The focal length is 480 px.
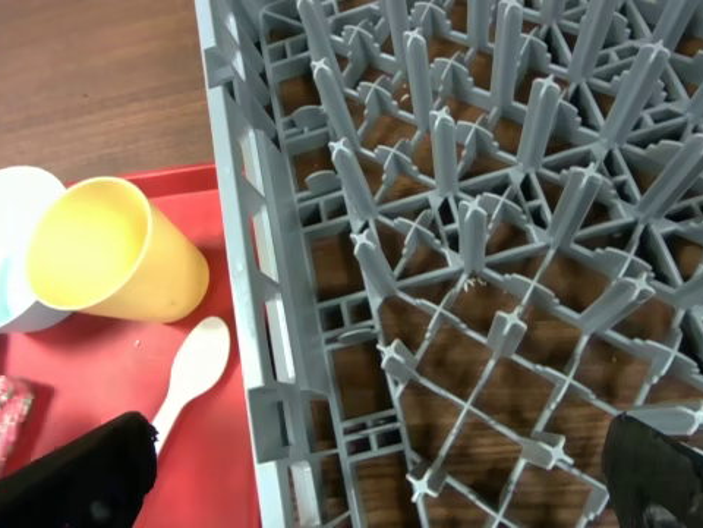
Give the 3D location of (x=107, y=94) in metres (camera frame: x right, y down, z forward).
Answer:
(-0.211, -0.147, 0.422)

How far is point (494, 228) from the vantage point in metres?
0.286

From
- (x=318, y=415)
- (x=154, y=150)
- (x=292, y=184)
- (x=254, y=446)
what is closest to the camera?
(x=254, y=446)

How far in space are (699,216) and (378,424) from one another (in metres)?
0.221

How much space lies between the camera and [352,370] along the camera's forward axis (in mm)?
294

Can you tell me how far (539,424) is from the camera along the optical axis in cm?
25.4

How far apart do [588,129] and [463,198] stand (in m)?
0.089

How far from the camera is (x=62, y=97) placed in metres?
0.434

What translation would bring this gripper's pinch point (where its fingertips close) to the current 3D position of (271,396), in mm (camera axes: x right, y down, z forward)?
(-40, 24, 117)

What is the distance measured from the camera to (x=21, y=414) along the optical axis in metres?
0.328

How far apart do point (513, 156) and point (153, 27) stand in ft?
1.141

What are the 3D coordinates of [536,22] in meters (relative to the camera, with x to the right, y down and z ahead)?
(0.132, -0.171, 0.329)

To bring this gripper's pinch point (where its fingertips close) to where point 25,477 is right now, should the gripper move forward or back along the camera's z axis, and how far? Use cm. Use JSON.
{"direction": "back", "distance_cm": 2.7}

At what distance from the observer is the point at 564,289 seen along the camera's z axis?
282mm

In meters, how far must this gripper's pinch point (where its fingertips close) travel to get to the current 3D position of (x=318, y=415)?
0.196

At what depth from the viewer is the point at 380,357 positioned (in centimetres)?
29.3

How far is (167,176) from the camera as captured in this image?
35.6 centimetres

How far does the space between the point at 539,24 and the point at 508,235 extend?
16.0cm

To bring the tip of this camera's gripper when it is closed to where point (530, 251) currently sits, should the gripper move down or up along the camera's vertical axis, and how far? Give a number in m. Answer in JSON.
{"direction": "up", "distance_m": 0.042}

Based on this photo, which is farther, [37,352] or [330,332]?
[37,352]

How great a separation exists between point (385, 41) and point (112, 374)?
311 millimetres

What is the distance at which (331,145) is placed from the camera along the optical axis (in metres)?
0.239

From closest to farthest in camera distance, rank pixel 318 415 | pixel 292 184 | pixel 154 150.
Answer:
pixel 318 415 < pixel 292 184 < pixel 154 150

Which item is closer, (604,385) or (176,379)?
(604,385)

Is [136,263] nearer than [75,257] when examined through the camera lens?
Yes

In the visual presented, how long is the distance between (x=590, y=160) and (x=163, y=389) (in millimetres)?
313

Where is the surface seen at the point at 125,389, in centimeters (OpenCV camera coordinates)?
(-15.1, 8.4, 32.5)
